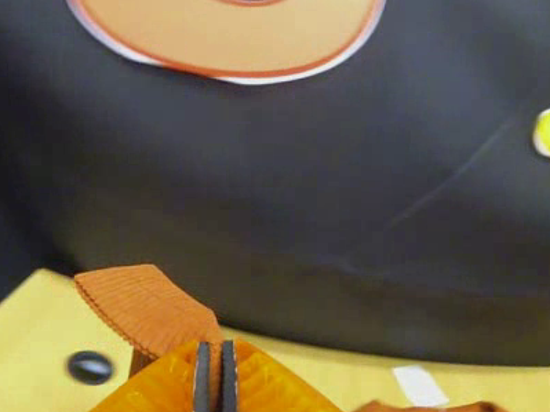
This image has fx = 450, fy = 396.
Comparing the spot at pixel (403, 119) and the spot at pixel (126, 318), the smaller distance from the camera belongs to the spot at pixel (126, 318).
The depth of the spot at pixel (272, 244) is 39.4 cm.
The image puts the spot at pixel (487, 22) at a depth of 30.3 cm.
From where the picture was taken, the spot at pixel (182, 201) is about 37.9 cm away.
